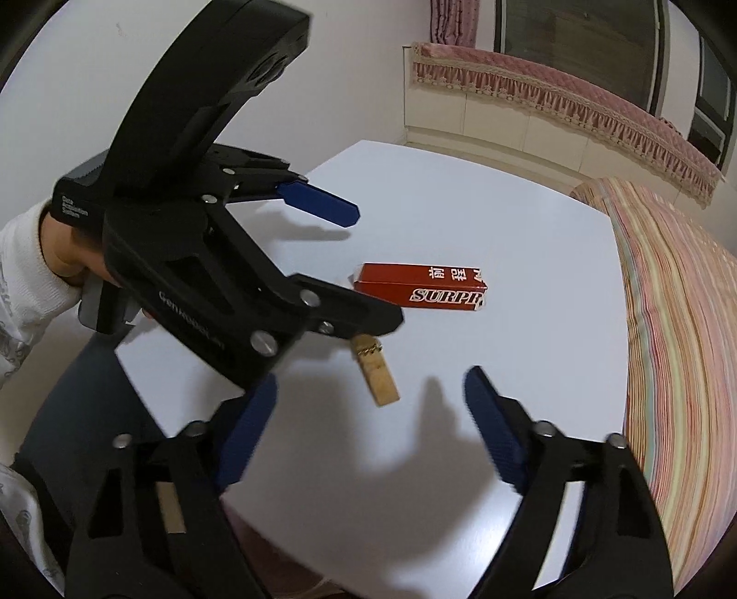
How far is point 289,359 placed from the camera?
15.8 centimetres

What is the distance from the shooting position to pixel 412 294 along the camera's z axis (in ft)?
0.56

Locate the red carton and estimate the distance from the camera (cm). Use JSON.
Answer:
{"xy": [424, 288], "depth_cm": 16.7}

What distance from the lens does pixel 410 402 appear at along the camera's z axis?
13.9 cm

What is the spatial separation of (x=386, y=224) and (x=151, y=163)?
0.614 ft

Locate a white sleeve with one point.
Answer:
(26, 269)

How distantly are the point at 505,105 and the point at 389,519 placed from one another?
5.252 feet

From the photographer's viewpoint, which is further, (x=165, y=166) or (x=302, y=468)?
(x=302, y=468)

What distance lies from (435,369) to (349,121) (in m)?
1.11

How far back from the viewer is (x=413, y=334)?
0.17 meters

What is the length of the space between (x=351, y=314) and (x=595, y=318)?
0.587 ft

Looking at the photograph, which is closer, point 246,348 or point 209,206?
point 246,348

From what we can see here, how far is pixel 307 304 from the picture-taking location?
9.6 cm

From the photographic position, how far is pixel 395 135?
1.38 meters

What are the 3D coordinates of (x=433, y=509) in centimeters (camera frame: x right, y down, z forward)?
(3.0, 9.8, 10.3)

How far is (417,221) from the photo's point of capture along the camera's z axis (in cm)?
23.0

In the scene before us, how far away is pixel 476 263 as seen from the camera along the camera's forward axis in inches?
7.77

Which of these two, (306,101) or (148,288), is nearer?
(148,288)

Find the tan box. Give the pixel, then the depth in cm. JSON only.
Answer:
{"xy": [376, 373], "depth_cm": 14.3}

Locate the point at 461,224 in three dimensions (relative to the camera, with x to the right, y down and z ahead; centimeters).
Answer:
(8.0, -6.4, 22.6)
